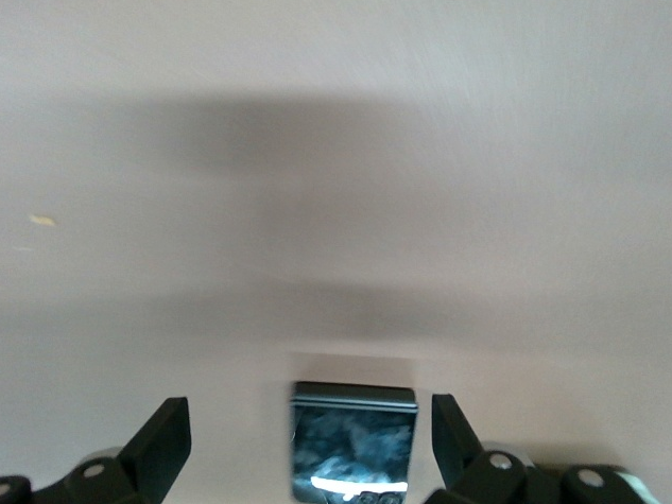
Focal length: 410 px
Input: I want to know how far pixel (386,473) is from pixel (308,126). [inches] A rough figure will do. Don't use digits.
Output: eight inches
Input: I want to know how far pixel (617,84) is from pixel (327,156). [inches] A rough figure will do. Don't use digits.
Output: five inches
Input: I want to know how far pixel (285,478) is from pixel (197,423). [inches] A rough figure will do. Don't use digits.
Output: three inches
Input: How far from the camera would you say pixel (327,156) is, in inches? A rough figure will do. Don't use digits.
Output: eight inches
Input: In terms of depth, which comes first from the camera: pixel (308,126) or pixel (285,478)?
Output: pixel (308,126)
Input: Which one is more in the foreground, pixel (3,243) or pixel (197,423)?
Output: pixel (3,243)
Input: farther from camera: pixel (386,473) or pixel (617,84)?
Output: pixel (386,473)
